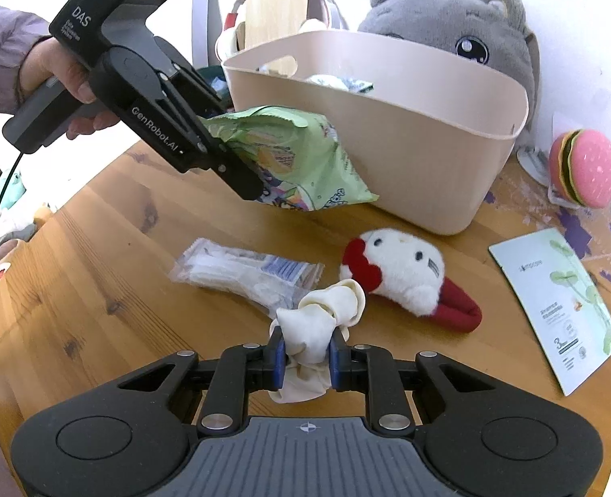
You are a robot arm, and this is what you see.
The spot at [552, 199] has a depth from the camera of 28.0 centimetres.
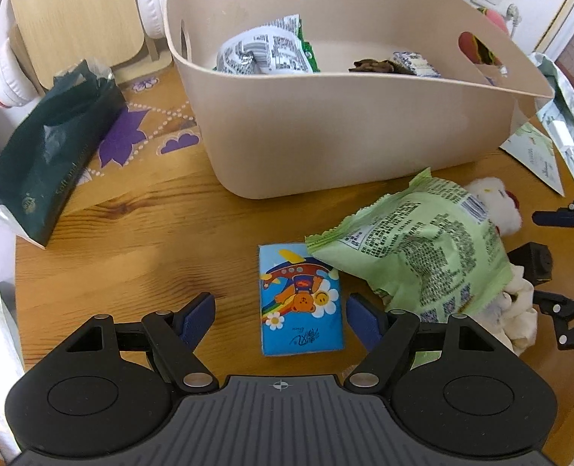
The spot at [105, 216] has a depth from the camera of 19.3 centimetres.
